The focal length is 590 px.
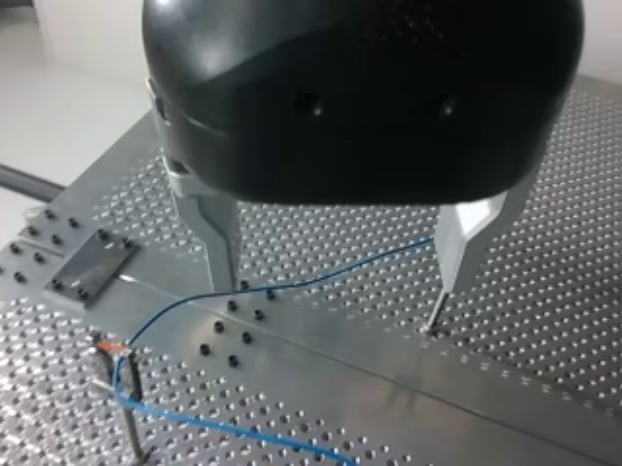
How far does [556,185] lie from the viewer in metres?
0.805

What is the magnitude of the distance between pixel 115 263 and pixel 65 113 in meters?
1.499

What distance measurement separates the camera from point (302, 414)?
52.9cm

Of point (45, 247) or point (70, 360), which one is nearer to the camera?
point (70, 360)

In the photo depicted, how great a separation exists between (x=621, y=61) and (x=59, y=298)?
114.2 centimetres

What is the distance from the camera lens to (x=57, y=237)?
2.123 feet

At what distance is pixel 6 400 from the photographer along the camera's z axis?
0.507m

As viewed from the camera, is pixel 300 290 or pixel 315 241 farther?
pixel 315 241

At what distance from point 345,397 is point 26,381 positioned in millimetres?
289

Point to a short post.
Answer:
[125, 373]

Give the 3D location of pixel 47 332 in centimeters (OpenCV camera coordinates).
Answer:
(-25.3, 9.6, 56.1)

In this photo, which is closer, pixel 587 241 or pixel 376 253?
pixel 376 253

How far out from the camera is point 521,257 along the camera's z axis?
0.701 meters

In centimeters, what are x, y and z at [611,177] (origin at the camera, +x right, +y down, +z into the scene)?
(41.2, -7.6, 82.9)

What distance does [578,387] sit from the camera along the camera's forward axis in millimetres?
582

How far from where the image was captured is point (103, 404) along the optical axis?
20.34 inches

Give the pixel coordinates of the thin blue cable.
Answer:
(199, 296)

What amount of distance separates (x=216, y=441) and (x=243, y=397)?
0.159ft

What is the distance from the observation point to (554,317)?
0.640 m
